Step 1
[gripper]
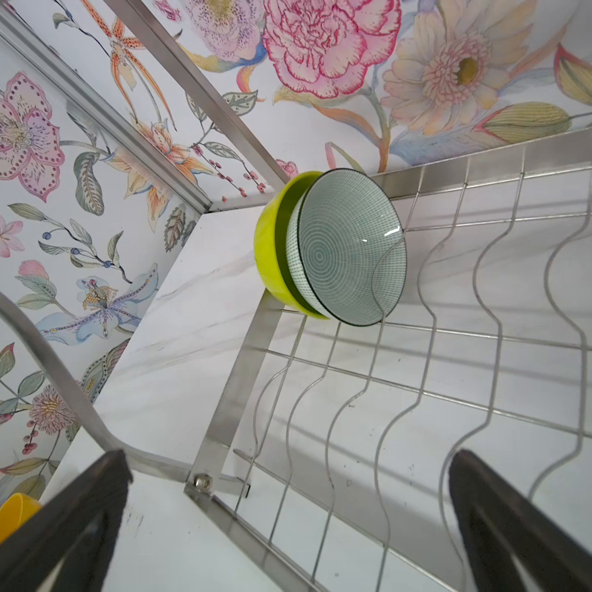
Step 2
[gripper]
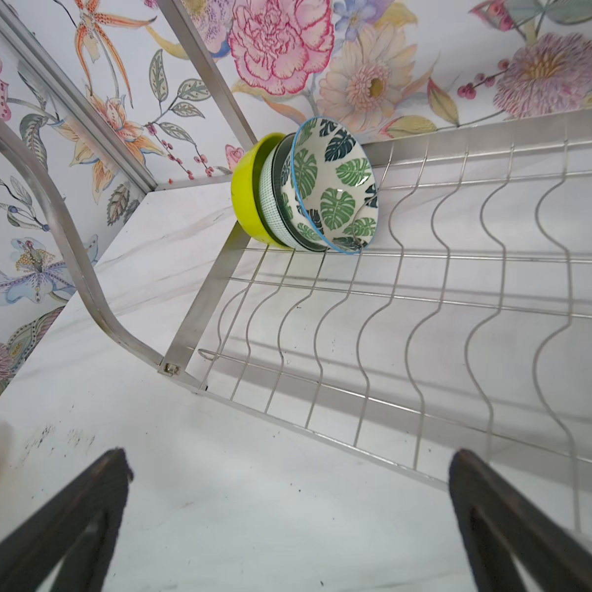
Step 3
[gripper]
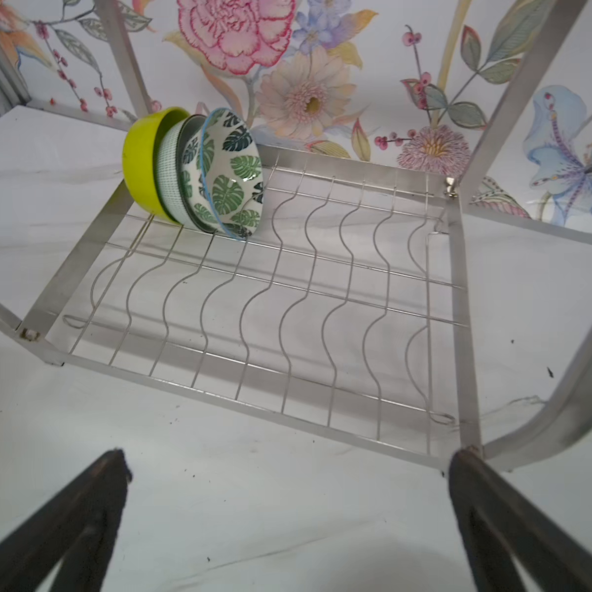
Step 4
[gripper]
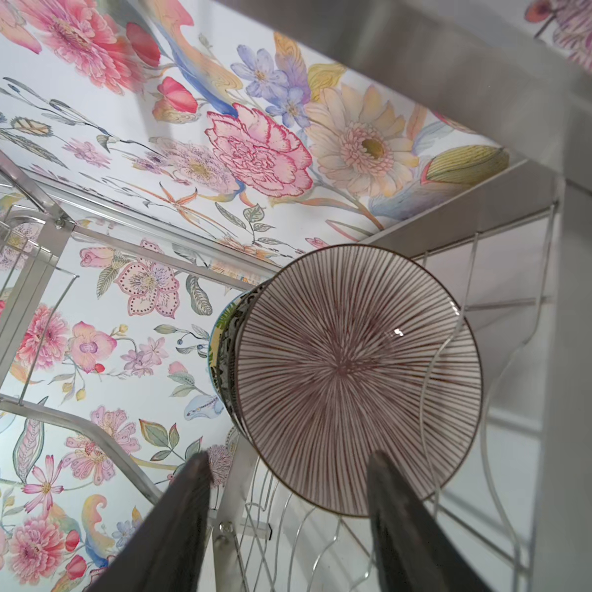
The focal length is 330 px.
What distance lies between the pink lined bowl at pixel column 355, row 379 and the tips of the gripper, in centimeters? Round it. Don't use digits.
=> Ten centimetres
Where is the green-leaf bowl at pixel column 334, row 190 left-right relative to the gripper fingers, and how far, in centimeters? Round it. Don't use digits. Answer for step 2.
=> Right: six centimetres
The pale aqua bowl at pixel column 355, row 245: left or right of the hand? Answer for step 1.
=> Right
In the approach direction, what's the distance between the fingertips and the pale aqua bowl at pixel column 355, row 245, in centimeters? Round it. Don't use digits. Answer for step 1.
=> Twenty-one centimetres
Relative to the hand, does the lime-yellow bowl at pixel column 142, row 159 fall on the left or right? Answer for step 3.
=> Left
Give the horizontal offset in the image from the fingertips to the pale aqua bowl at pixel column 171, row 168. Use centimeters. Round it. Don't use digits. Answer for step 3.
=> Left: ten centimetres
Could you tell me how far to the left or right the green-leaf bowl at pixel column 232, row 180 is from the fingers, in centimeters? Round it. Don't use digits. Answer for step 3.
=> Left: six centimetres
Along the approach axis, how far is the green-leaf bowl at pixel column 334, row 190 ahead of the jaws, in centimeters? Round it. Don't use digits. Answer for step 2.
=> Thirty centimetres
